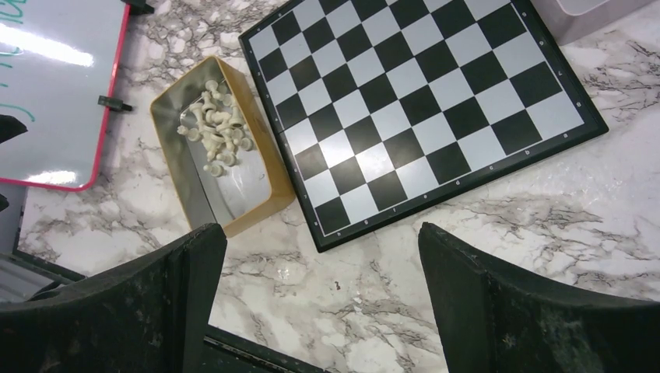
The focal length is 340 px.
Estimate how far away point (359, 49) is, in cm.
35.5
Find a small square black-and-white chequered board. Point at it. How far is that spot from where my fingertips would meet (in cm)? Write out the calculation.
Where the fingertips would meet: at (320, 231), depth: about 14.9 cm
Small square black-and-white chequered board: at (423, 93), depth: about 32.8 cm
Forward = object depth - fingertip depth = 32.8 - 14.9 = 17.9 cm
Right of the fingertips: about 9.4 cm
Down from the fingertips: about -11.1 cm
Total distance = sqrt(forward^2 + right^2 + down^2) = sqrt(17.9^2 + 9.4^2 + (-11.1)^2) = 23.1 cm
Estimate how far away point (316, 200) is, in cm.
36.2
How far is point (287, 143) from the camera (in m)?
0.38
